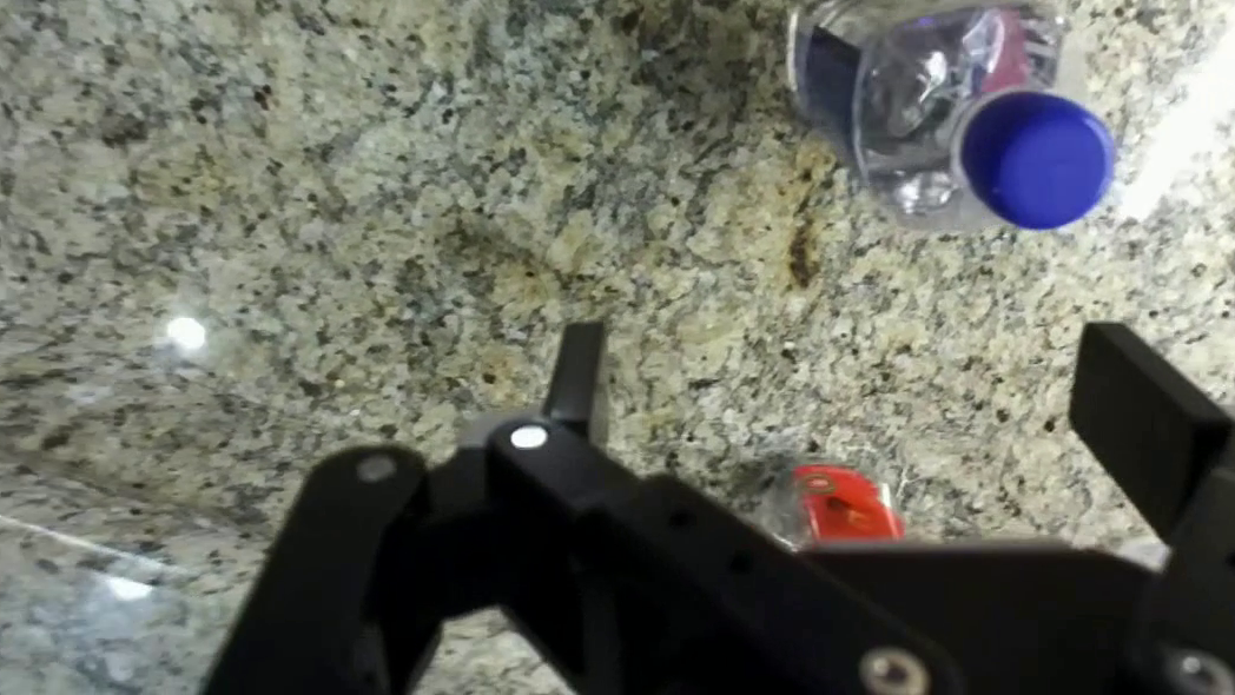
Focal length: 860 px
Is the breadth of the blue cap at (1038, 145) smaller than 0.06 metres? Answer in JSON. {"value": true}
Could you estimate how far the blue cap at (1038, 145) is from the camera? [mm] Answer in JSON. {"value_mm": 190}
